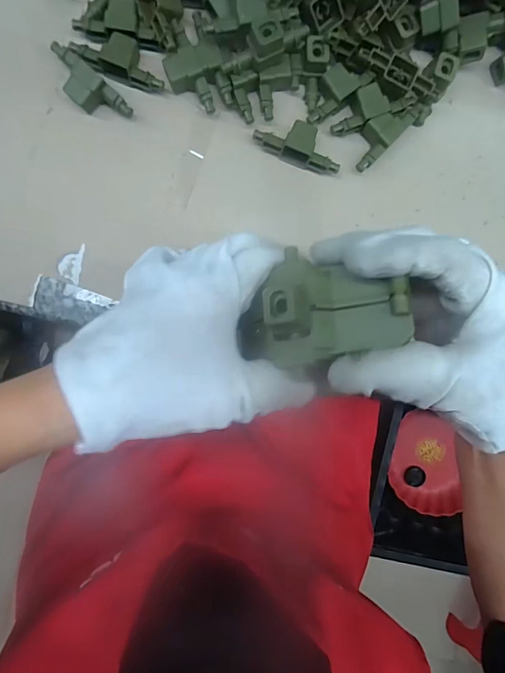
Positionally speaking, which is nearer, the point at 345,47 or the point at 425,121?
the point at 345,47

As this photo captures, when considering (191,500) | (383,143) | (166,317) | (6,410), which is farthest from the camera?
(191,500)

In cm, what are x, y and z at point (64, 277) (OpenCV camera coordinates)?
(-14.0, -4.4, 29.3)

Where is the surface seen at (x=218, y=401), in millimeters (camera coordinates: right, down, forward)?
(-15, 29, 175)

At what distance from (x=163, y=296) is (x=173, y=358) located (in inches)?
1.14

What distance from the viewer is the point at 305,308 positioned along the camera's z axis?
0.19m

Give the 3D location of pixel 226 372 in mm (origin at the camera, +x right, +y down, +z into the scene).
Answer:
(-12, 16, 176)

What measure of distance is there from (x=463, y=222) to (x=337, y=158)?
116 mm

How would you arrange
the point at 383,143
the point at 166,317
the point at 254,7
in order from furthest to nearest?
the point at 383,143
the point at 254,7
the point at 166,317

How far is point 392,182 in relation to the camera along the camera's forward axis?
315 millimetres

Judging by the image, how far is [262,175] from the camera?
30.9cm

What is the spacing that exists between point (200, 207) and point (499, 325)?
222mm

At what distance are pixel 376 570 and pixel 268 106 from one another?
767mm

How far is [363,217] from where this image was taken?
1.037 ft

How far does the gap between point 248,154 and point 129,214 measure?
104 mm

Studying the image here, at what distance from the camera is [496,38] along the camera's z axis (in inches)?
12.39

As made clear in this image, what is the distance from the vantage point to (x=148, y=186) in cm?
30.3

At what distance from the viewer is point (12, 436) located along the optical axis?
0.658 feet

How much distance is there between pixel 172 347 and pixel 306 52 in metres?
0.26

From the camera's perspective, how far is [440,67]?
29.3 cm

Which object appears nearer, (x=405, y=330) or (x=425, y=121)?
(x=405, y=330)

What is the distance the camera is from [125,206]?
307mm
